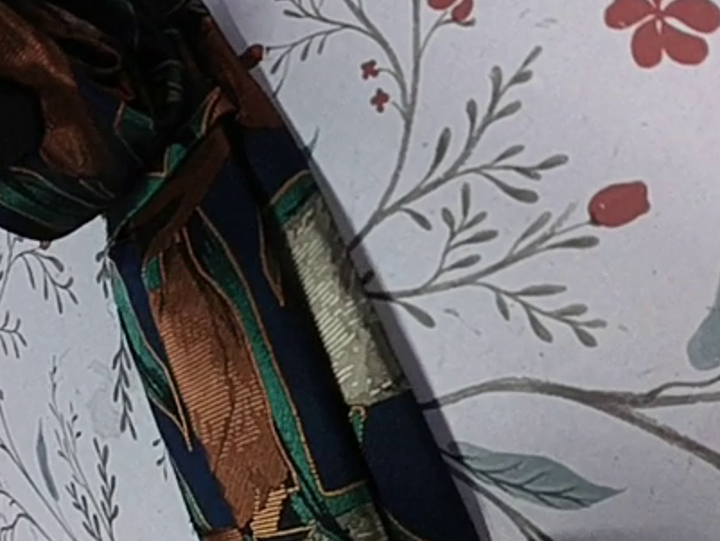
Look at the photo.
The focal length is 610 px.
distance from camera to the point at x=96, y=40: 10.8 centimeters
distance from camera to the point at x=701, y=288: 7.7 centimeters
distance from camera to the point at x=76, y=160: 11.6 centimeters
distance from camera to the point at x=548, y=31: 8.9 centimeters
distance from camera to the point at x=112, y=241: 13.8 centimeters
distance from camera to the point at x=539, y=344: 9.1 centimeters
